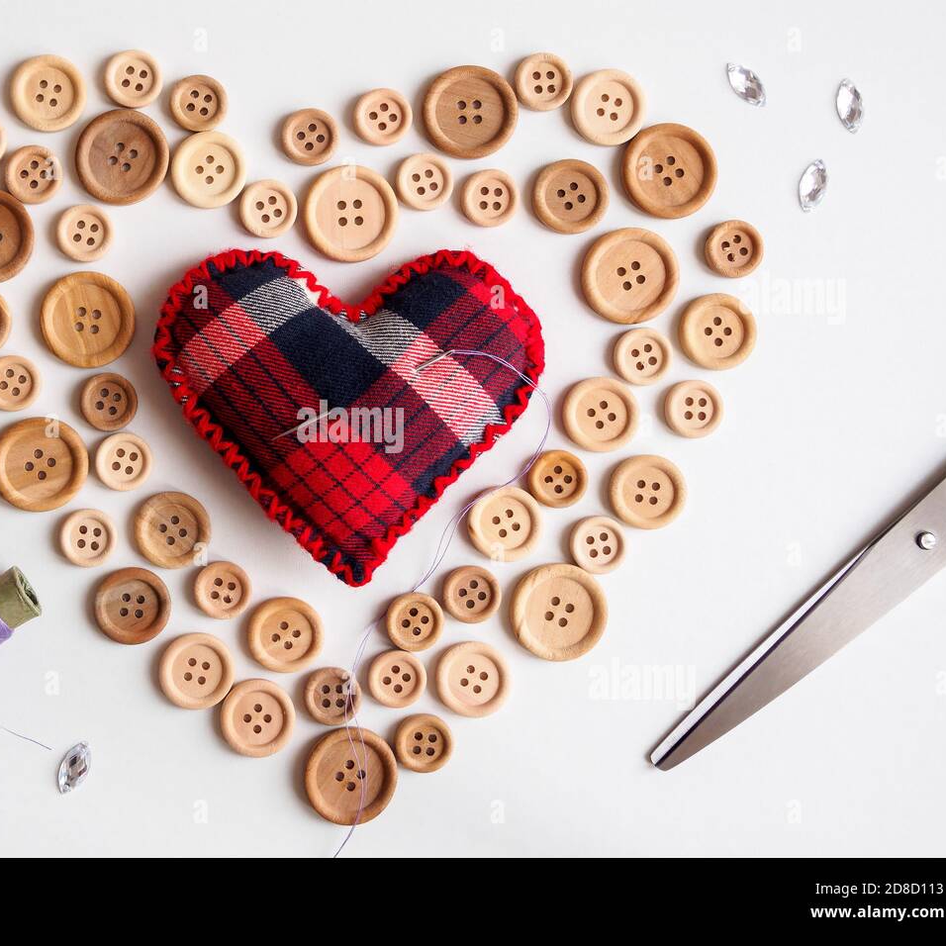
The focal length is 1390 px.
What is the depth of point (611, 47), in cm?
36.6
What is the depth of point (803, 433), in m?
0.370
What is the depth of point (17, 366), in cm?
35.7
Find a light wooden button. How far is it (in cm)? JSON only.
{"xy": [40, 463], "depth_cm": 35.8}
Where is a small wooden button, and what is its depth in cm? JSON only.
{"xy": [557, 612], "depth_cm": 36.6}
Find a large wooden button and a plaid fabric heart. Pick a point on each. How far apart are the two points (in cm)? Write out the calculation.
Large wooden button: pixel (670, 170), depth ≈ 36.5 cm
Plaid fabric heart: pixel (346, 389), depth ≈ 34.1 cm
Gap across the image ≈ 10.3 cm
Depth gap = 36.5 - 34.1 = 2.4 cm
Straight-line distance = sqrt(gap across the image^2 + depth gap^2) = sqrt(10.3^2 + 2.4^2) = 10.6 cm
